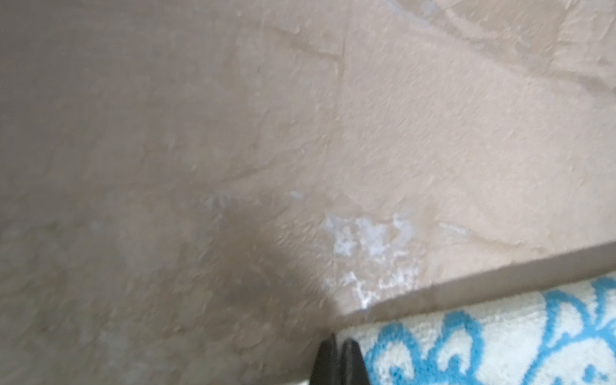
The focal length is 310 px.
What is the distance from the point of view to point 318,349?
98mm

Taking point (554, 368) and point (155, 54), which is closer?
point (155, 54)

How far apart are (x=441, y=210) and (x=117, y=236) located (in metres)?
0.093

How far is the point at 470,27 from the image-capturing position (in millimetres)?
92

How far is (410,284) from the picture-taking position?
10.1 cm

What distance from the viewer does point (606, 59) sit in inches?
3.94

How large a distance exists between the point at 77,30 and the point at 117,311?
0.217ft

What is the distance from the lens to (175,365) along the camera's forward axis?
93 millimetres

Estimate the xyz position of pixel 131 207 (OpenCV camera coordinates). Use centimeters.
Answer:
(-4.5, 0.3, 8.6)

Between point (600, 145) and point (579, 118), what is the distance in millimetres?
14

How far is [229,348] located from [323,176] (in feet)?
0.176

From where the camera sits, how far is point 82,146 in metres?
0.083

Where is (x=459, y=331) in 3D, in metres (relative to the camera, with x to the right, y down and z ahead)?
(0.049, 0.042, 0.098)

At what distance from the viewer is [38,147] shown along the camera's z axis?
0.269ft

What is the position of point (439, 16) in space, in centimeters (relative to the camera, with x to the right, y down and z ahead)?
(4.0, -5.0, 9.0)

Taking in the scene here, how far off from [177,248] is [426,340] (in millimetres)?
78

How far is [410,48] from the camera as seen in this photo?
0.296 feet

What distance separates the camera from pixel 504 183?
101 millimetres

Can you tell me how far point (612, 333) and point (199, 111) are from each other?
0.522 ft
